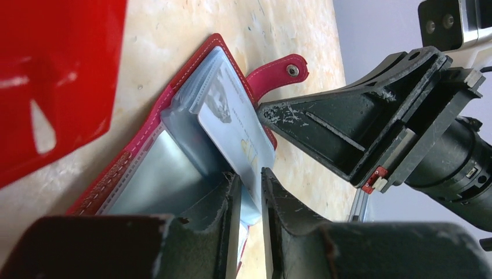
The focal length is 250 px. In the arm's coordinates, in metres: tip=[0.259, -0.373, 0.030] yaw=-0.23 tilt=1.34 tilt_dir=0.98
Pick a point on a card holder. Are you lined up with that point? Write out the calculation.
Card holder: at (270, 77)
Where the gripper would land if lowered vertically: (250, 172)
Gap right in the image ≈ 0.017 m
Gap up in the image ≈ 0.070 m
Image right, in the arm's axes = (cos(yaw), sin(yaw)) = (cos(-0.23), sin(-0.23)) = (0.974, -0.228)
Image up, in the arm's axes = (-sin(yaw), cos(yaw)) = (0.228, 0.974)
Move = gap right · image right + gap up · image up = 0.017 · (0.974, -0.228) + 0.070 · (0.228, 0.974) = (0.033, 0.064) m
New position = tip + move = (0.259, -0.373) + (0.033, 0.064) = (0.292, -0.309) m
Length of the move = √(0.033² + 0.064²) = 0.072 m
Lined up (within 0.02 m)? 0.072 ≥ 0.02, so no
